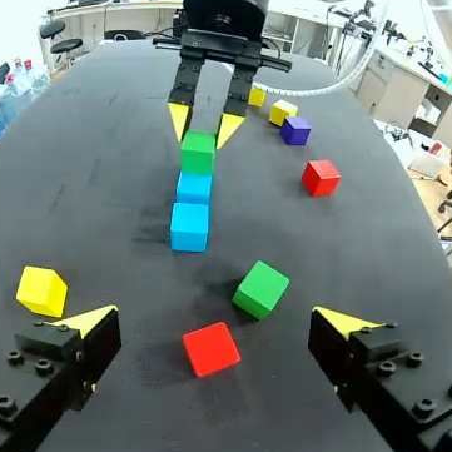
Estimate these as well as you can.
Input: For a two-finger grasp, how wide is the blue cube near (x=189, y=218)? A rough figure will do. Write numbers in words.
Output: Thirty millimetres.
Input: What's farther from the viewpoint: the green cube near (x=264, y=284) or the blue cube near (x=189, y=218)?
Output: The blue cube.
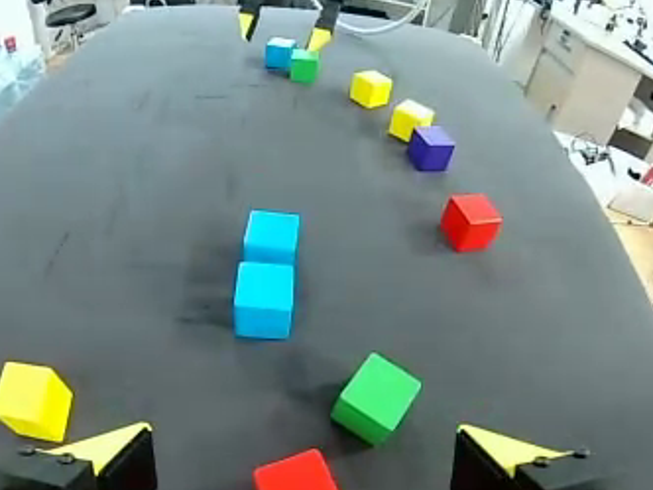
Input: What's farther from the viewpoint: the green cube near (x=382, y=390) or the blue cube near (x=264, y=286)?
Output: The blue cube.
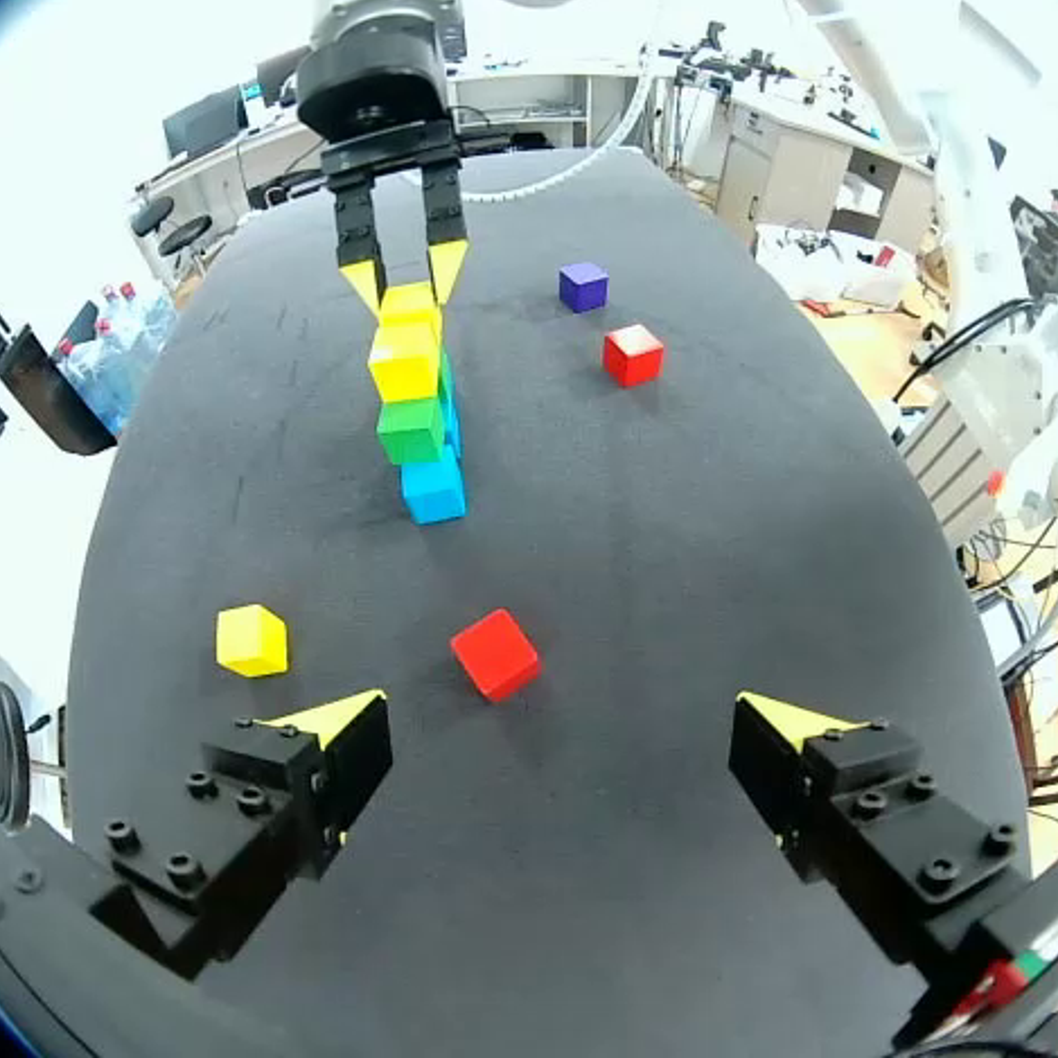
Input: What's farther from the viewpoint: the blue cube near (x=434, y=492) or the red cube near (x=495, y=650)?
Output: The blue cube.
